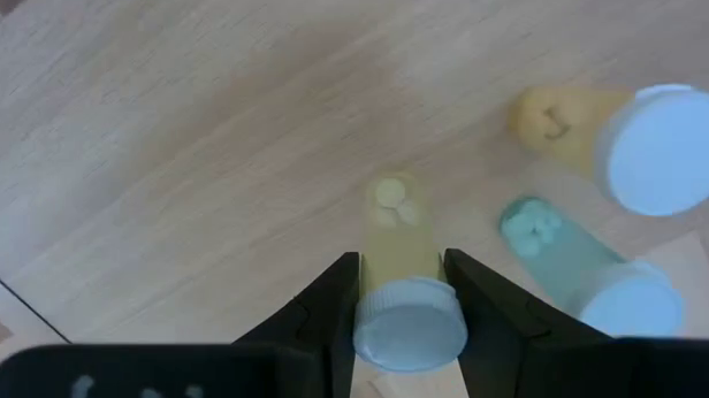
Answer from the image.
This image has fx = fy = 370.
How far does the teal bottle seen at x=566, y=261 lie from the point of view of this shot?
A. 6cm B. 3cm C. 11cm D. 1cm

C

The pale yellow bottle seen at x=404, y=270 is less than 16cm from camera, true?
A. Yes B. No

A

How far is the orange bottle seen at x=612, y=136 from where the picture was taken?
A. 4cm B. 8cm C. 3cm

B

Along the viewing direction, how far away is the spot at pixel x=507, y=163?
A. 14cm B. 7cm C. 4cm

A

